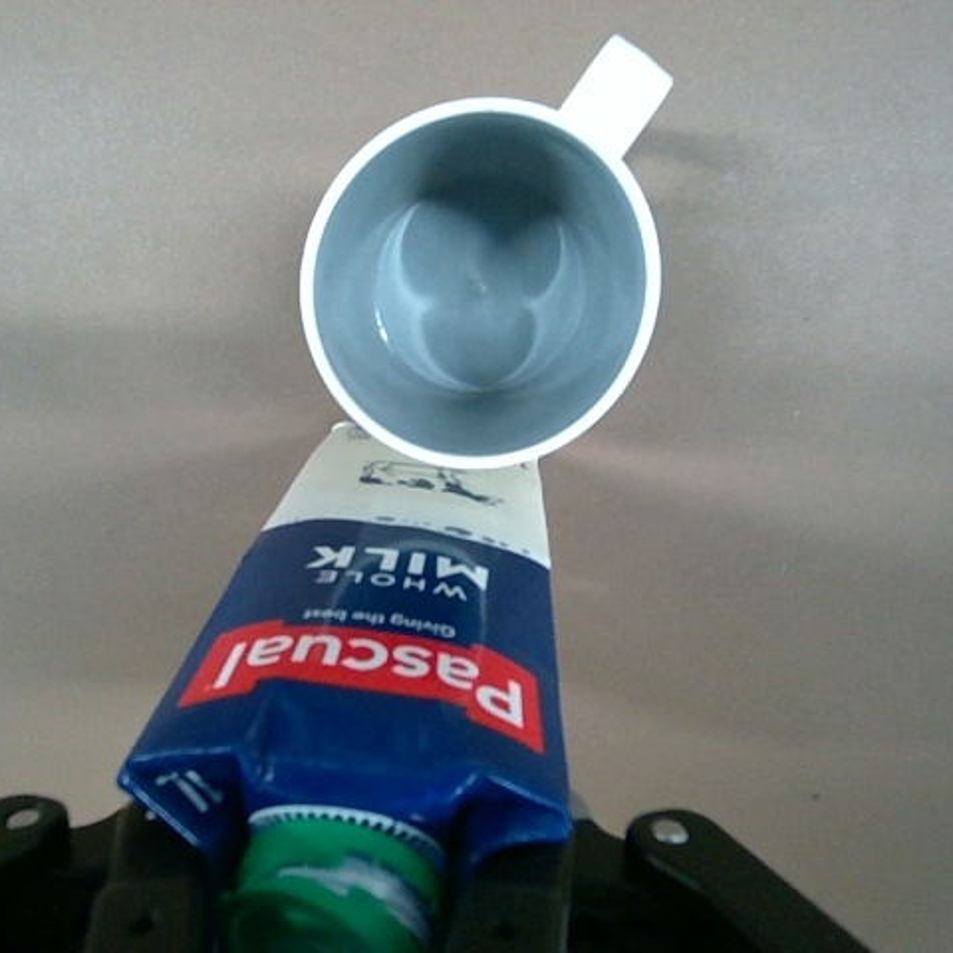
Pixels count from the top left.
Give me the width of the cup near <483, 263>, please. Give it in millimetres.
78
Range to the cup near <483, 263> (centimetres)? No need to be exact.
26
